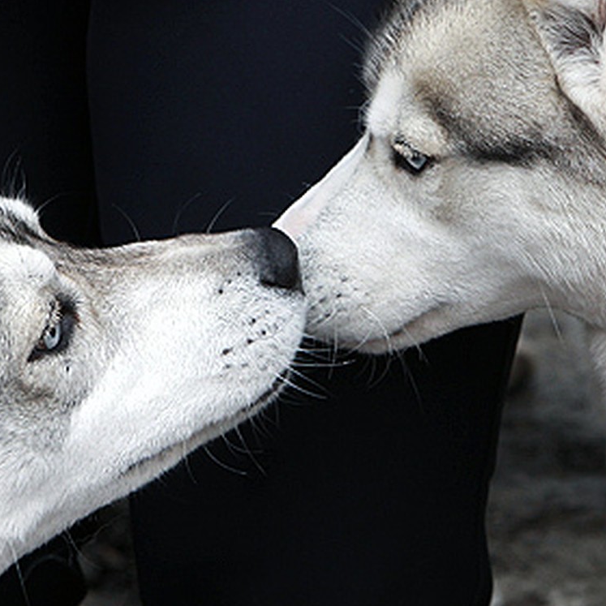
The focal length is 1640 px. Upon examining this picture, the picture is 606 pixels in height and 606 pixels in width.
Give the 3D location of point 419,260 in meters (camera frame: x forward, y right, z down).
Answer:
(2.30, 0.16, -0.06)

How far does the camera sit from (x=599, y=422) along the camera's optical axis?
14.3ft

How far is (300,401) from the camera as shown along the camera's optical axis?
238cm

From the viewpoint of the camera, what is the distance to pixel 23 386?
2183 millimetres

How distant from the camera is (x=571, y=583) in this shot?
3.74 metres

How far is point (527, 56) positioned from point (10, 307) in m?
0.77

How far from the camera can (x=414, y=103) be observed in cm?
228

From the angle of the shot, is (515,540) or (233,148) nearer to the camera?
(233,148)

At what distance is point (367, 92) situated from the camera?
2.34 metres

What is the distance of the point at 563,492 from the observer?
4139 mm

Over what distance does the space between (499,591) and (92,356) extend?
1.76 meters

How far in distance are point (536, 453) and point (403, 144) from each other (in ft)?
7.33

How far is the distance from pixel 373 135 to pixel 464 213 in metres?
0.18

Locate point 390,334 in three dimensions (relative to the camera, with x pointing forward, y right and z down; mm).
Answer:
(2321, 124, 45)

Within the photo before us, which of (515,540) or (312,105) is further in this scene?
(515,540)

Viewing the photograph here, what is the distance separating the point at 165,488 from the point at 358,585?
1.07 ft

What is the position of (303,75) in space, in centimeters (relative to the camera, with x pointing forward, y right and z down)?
(224, 0, -31)

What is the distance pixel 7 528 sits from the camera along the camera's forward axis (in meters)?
2.21

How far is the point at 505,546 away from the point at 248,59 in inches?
78.2

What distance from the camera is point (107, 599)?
14.4 ft
